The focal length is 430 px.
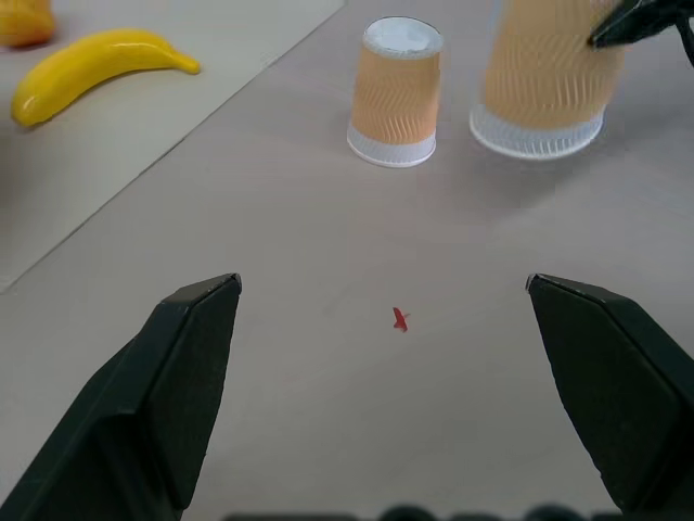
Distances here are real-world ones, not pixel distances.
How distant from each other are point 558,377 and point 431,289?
0.557ft

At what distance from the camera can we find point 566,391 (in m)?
0.086

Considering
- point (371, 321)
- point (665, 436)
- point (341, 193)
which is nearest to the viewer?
point (665, 436)

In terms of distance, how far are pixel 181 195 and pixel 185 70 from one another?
17.0 cm

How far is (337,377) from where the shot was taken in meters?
0.224

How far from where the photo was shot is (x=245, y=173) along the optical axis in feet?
1.047

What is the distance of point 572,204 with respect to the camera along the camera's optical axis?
11.94 inches

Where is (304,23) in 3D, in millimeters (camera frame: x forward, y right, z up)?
(474, -49, 268)

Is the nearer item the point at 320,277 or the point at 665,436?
the point at 665,436

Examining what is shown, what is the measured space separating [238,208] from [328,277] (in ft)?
0.283

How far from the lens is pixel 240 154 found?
33.2 centimetres

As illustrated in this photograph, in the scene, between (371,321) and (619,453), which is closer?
(619,453)

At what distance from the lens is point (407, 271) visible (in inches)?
10.46

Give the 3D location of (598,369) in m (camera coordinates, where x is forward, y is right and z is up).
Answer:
(0.076, 0.045, -0.019)

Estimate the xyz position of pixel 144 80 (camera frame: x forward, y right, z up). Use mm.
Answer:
(394, -189, 170)

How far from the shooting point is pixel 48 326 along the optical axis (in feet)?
0.784

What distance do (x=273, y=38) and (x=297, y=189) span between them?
23.7 cm

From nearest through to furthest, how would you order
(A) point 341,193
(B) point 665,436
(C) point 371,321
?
(B) point 665,436
(C) point 371,321
(A) point 341,193

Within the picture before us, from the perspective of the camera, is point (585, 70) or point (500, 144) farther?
point (500, 144)

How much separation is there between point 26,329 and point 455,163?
302 millimetres

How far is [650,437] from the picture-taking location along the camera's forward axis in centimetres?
6.4

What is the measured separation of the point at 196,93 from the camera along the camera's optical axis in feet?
1.255

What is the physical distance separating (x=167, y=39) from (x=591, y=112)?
41.1 centimetres
